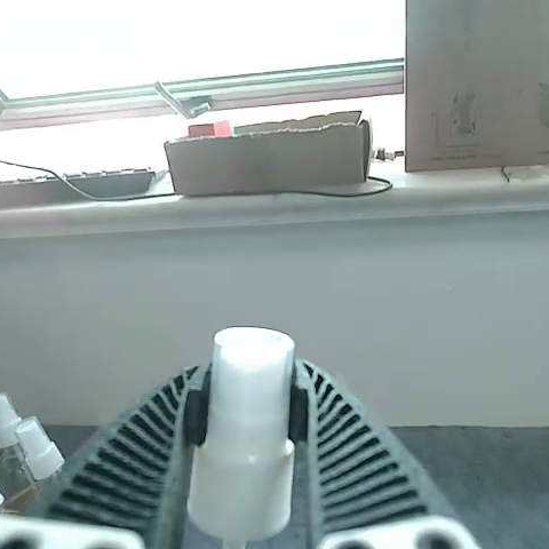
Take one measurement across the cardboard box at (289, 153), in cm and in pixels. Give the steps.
Actual size ≈ 18.2 cm
Edges: (169, 166), (370, 146)
Size in the image = √((370 − 169)² + (166 − 146)²) = 202 px
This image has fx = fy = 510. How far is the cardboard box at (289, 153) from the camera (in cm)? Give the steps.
Depth = focal length × actual size / size in the image = 510 × 18.2 / 202 = 46.0 cm
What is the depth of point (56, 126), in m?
0.993
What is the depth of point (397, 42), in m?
0.827
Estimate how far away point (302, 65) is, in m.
0.865
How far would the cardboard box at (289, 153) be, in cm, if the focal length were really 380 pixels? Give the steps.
Depth = focal length × actual size / size in the image = 380 × 18.2 / 202 = 34.2 cm
